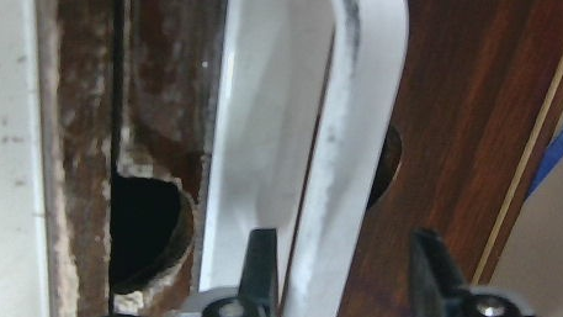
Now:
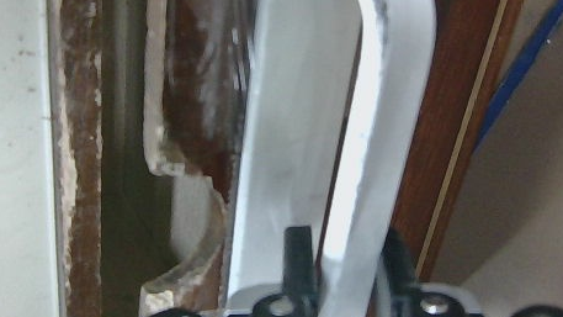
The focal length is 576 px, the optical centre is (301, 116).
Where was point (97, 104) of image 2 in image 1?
[106, 198]
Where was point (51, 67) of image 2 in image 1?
[45, 156]
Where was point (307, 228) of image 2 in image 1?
moved
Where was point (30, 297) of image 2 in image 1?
out of view
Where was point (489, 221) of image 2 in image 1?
[542, 279]
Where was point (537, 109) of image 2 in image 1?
out of view
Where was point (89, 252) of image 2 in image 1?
out of view
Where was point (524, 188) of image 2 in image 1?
out of view
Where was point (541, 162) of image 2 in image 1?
out of view
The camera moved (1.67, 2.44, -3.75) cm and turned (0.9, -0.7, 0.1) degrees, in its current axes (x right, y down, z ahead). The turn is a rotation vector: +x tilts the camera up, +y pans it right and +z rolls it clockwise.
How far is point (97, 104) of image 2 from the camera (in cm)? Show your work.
In image 1: (106, 198)
Lens distortion: small
With the camera's turn undone = (106, 198) rotated by (-0.9, 0.7, -0.1) degrees = (114, 207)
Shift in y = 207 - 104 = 103 px
Pixels from centre = 207 - 116 = 91 px
Depth = (focal length * move down - pixels from centre * move ahead) / shift = (576 * 2.44 - 91 * (-3.75)) / 103 = (1405.44 - (-341.25)) / 103 = 1746.69 / 103 = 17.0 cm
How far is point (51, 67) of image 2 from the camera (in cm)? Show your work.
In image 1: (45, 156)
Lens distortion: small
With the camera's turn undone = (45, 156) rotated by (-0.9, 0.7, -0.1) degrees = (53, 165)
Shift in y = 165 - 67 = 98 px
Pixels from centre = 165 - 116 = 49 px
Depth = (focal length * move down - pixels from centre * move ahead) / shift = (576 * 2.44 - 49 * (-3.75)) / 98 = (1405.44 - (-183.75)) / 98 = 1589.19 / 98 = 16.2 cm
